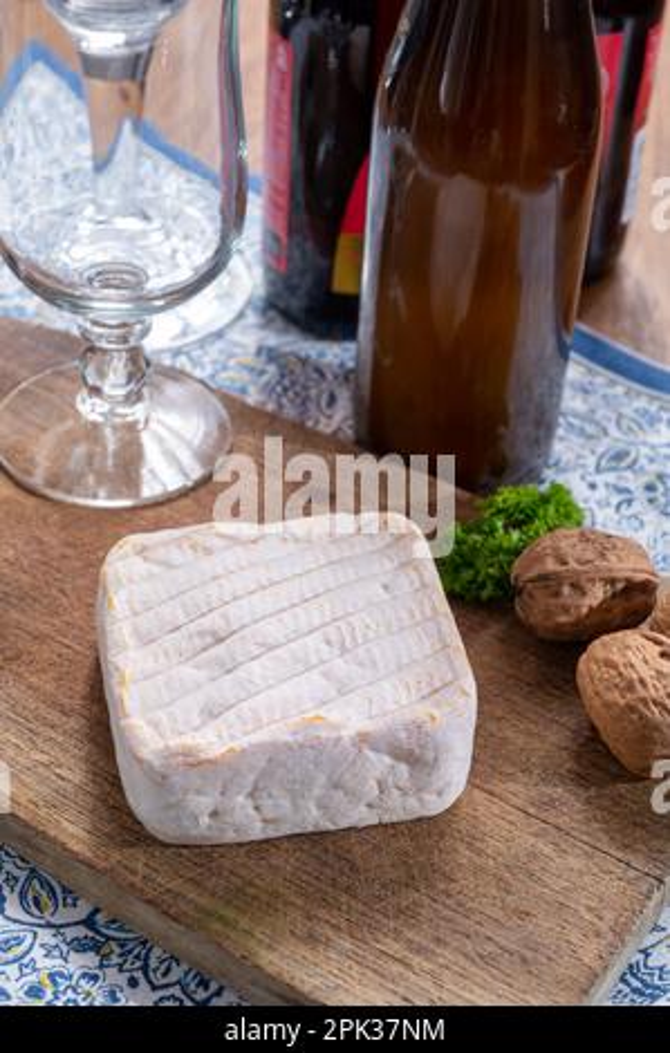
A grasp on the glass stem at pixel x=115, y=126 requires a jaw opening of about 1.5 cm.
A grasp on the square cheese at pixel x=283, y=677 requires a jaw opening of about 9.6 cm.
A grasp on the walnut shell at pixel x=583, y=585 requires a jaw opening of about 3.0 cm.
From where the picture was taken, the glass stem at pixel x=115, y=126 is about 78.0 cm away.
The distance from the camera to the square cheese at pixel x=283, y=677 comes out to 67.1 cm.
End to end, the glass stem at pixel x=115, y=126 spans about 4.8 cm.
